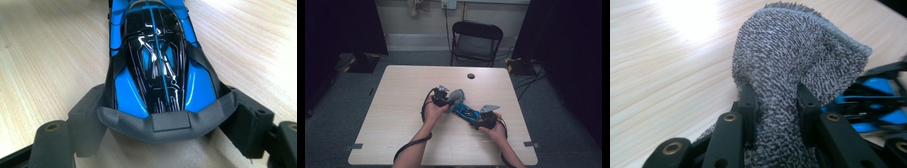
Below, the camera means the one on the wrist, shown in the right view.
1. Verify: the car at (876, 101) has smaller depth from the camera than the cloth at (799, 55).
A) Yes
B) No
B) No
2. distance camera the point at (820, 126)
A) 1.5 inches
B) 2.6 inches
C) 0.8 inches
B) 2.6 inches
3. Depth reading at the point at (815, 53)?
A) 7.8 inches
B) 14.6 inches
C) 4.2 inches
C) 4.2 inches
